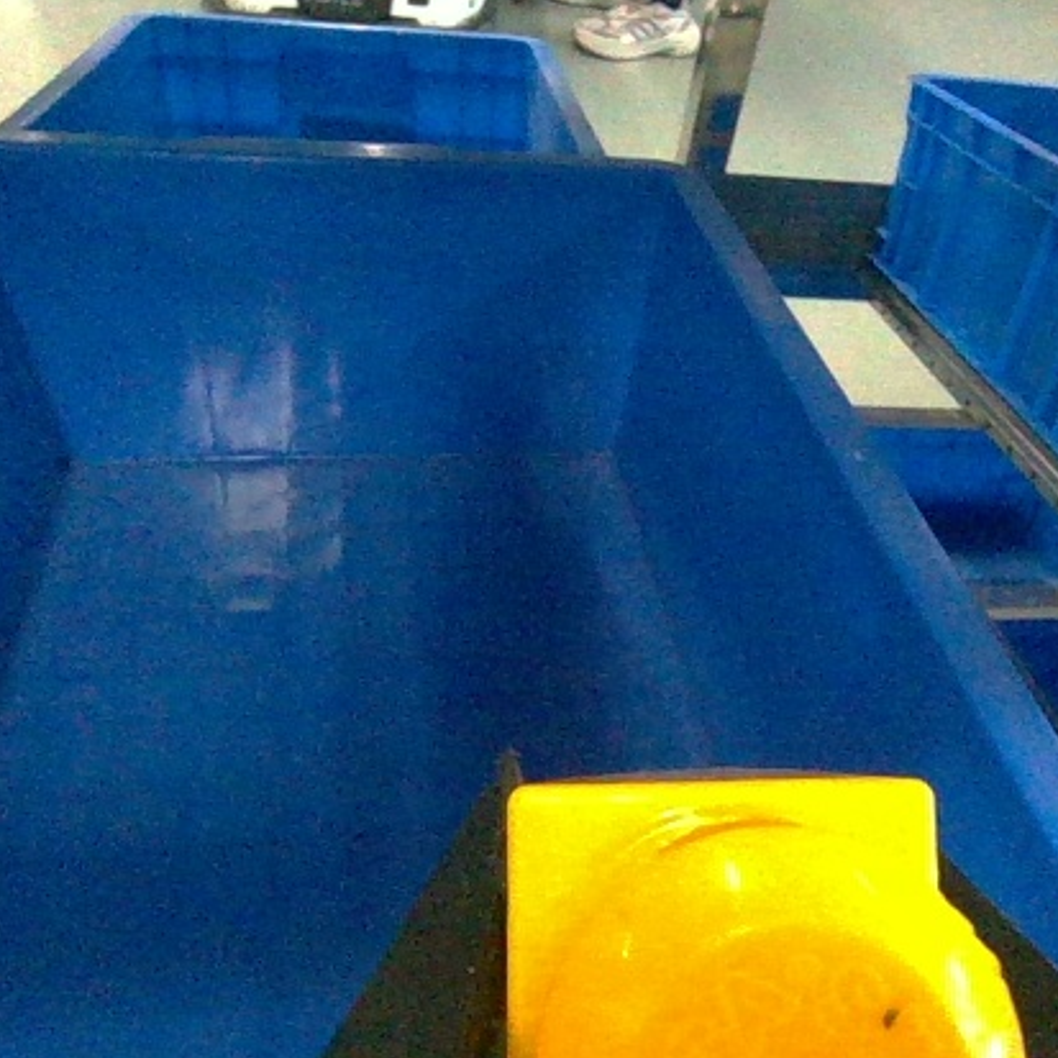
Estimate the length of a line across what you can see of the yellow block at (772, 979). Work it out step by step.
Physical size: about 3.1 cm
Edges: (508, 979), (1002, 979)
Size in the image = 1002 - 508 = 494 px
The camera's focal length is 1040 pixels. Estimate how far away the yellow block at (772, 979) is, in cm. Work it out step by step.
Distance from the camera = focal length * physical size / size in the image = 1040 * 3.1 / 494 = 6.5 cm
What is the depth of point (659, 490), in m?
0.533
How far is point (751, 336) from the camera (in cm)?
41.0
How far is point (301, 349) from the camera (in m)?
0.551
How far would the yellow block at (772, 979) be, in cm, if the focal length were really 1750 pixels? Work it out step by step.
Distance from the camera = focal length * physical size / size in the image = 1750 * 3.1 / 494 = 11.0 cm
